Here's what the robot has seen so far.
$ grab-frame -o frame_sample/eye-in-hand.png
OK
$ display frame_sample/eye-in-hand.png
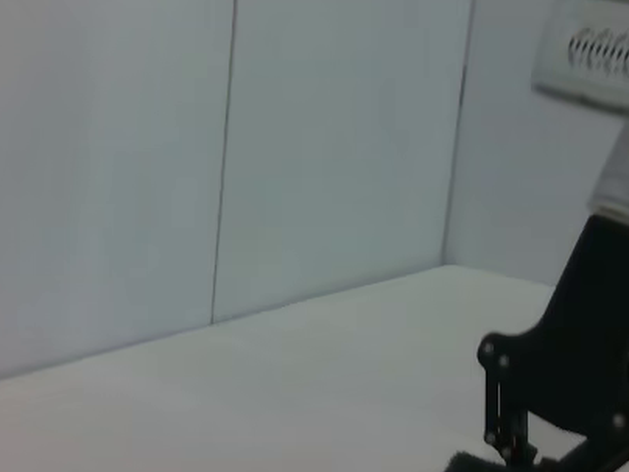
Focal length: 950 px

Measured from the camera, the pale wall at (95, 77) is 63 cm away.
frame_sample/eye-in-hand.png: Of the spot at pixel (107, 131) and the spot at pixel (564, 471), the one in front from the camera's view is the spot at pixel (564, 471).
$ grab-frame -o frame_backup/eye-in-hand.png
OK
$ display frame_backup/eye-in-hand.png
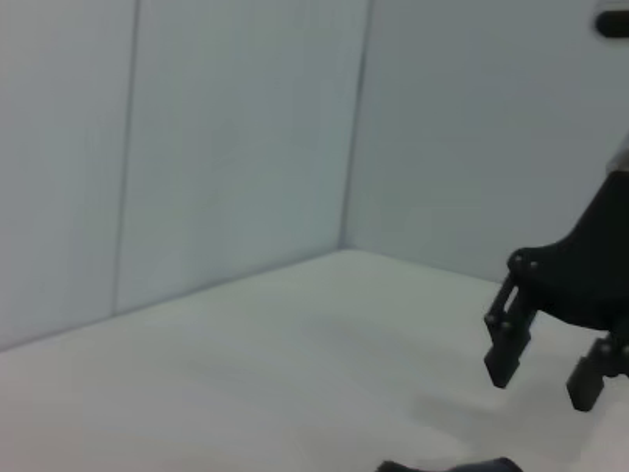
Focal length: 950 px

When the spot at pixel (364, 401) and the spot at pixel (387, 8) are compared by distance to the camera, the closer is the spot at pixel (364, 401).
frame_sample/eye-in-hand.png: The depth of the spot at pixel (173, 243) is 72 cm.
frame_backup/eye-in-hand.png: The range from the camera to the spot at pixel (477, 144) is 101 cm.
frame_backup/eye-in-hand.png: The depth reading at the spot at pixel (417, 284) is 97 cm.
